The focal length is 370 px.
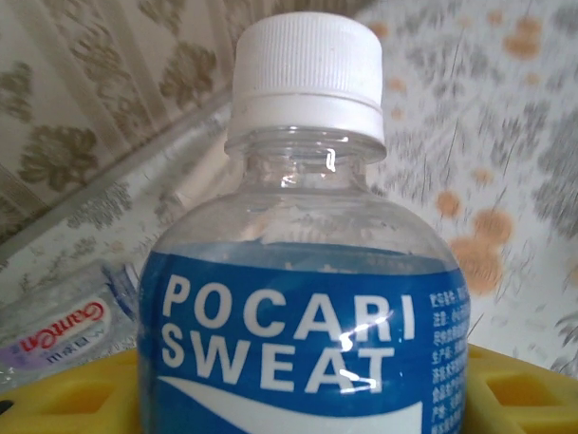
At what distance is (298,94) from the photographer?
0.255 ft

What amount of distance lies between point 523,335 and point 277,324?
10.71 inches

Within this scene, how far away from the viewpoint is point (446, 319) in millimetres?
61

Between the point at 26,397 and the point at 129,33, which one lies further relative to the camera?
the point at 129,33

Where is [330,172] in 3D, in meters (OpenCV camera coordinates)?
(0.009, -0.009, 0.079)

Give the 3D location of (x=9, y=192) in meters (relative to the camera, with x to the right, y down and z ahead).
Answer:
(-0.234, -0.021, 0.306)

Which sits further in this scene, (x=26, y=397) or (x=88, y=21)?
(x=88, y=21)

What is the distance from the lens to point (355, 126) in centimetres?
7.9

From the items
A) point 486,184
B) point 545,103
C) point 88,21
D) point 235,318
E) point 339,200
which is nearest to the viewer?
point 235,318

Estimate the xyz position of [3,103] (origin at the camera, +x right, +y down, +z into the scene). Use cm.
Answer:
(-20.5, -8.2, 26.3)

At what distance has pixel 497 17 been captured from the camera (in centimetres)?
43.6

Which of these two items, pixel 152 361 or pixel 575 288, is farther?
pixel 575 288

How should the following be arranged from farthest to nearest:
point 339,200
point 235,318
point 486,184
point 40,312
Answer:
point 486,184 → point 40,312 → point 339,200 → point 235,318

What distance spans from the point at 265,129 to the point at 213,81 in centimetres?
34.8

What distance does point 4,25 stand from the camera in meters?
0.237

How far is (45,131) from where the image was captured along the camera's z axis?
29.7 cm

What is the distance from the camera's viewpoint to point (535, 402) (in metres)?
0.067

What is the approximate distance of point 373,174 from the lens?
1.077ft

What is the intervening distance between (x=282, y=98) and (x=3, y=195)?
32.5 centimetres

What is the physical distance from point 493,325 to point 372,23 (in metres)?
0.356

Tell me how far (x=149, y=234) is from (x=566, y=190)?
35.5cm

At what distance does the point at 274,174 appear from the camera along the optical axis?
3.12 inches

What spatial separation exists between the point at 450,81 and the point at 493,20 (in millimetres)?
124
